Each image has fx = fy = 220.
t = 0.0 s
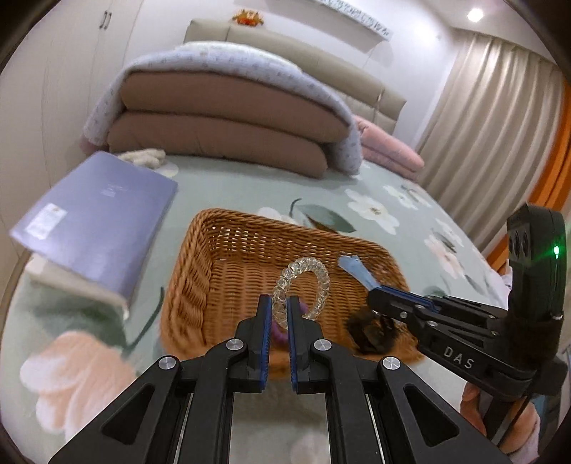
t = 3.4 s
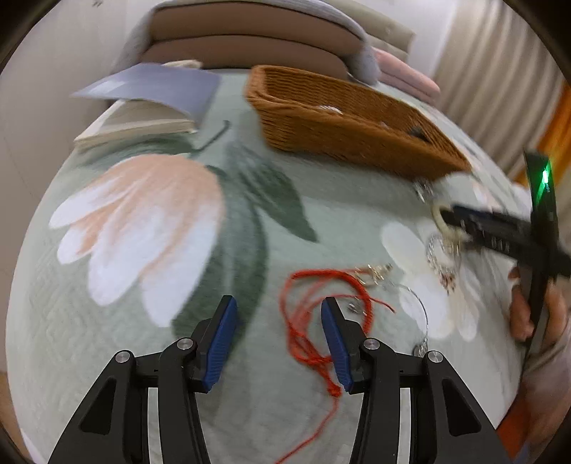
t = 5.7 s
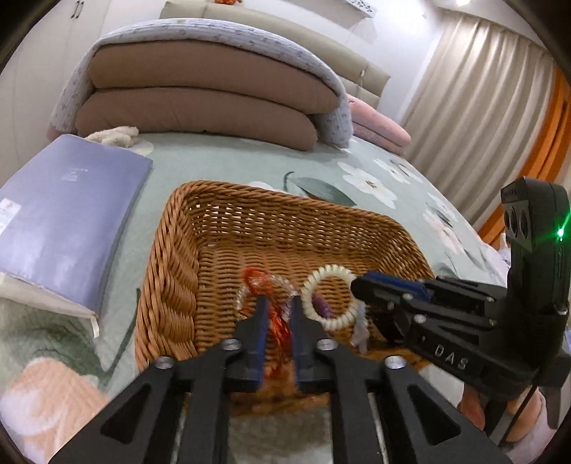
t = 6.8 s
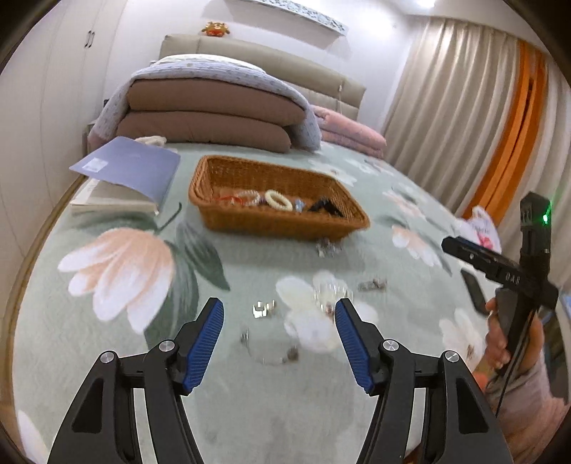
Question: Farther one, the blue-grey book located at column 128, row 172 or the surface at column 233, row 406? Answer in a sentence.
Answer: Between the blue-grey book located at column 128, row 172 and the surface at column 233, row 406, the greater distance from the camera belongs to the blue-grey book located at column 128, row 172.

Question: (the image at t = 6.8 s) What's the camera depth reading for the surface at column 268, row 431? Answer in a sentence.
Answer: As far as I can tell, the surface at column 268, row 431 is 0.138 m from the camera.

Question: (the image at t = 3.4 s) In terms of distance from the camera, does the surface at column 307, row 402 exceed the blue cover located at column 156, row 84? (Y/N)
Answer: N

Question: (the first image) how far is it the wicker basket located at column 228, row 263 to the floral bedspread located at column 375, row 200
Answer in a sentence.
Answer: The actual distance between the wicker basket located at column 228, row 263 and the floral bedspread located at column 375, row 200 is close to 0.602 m.

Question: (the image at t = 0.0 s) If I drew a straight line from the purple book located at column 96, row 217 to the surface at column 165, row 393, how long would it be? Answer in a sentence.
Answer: The 3D distance between the purple book located at column 96, row 217 and the surface at column 165, row 393 comes to 0.268 m.

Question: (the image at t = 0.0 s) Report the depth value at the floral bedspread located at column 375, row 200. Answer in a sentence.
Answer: Seen from the camera, the floral bedspread located at column 375, row 200 lies at a depth of 0.698 m.

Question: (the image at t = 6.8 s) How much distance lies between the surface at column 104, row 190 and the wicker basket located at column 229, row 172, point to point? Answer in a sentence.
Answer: As the crow flies, the surface at column 104, row 190 to the wicker basket located at column 229, row 172 is 0.250 m.

